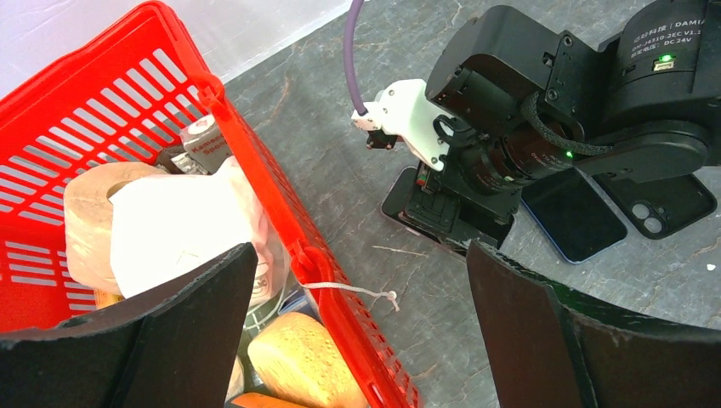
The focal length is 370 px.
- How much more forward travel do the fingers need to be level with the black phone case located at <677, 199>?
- Roughly 16.5 cm
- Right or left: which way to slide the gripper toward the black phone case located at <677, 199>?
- Right
